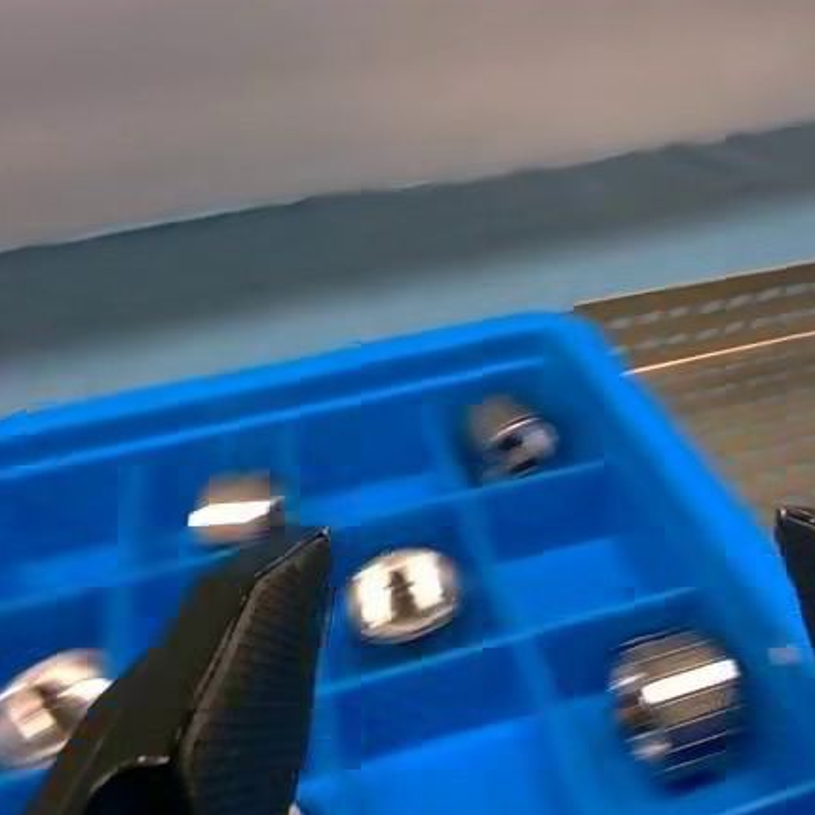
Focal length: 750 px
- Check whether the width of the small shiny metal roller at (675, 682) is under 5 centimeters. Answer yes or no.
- Yes
